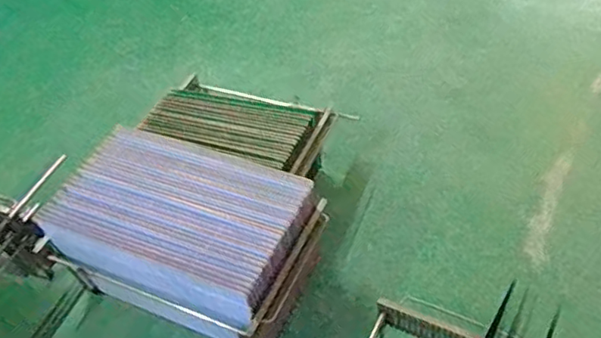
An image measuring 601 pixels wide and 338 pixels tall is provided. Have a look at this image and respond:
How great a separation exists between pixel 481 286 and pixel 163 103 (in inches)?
44.57

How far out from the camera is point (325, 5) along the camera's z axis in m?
2.706

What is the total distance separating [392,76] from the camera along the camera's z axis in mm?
2321

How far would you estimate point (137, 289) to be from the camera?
4.995 ft

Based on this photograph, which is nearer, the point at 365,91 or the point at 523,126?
the point at 523,126

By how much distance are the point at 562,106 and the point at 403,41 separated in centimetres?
70.6

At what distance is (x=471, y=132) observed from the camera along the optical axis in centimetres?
207.4

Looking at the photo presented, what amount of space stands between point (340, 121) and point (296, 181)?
65.5 cm

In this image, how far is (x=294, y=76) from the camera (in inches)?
95.31

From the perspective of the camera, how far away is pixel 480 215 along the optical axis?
1.845 meters

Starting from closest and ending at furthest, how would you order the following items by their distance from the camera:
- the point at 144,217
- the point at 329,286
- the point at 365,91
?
the point at 144,217 → the point at 329,286 → the point at 365,91

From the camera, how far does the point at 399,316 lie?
1.360 metres

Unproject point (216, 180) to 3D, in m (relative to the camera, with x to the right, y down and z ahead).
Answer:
(-0.220, 0.030, 1.535)

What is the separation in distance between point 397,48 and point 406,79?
0.200 metres

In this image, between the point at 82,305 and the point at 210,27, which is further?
the point at 210,27

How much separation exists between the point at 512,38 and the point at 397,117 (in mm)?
692

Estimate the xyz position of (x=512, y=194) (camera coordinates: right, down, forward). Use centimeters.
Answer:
(69.2, 8.4, 187.4)

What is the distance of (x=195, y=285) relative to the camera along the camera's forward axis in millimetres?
1488

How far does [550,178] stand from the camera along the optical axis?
1.899 meters

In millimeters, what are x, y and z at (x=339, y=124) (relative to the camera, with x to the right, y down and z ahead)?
(140, -160, 2093)

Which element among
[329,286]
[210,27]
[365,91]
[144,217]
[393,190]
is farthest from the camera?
[210,27]

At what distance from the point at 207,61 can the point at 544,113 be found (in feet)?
4.596

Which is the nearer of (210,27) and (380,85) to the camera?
(380,85)
